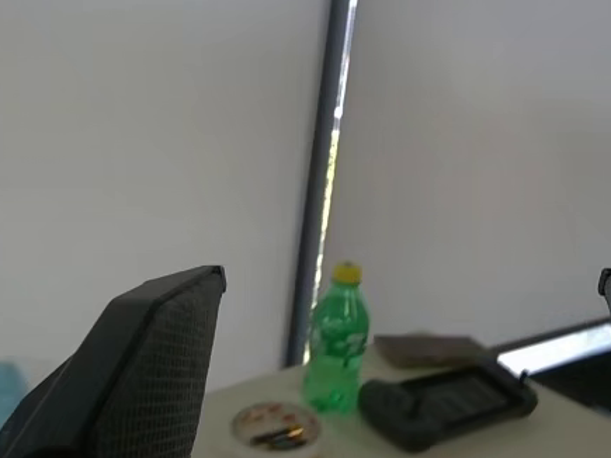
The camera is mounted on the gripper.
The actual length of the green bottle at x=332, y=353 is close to 16.3 cm.
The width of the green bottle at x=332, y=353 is 6.2 cm.
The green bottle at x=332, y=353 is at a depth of 58.0 cm.
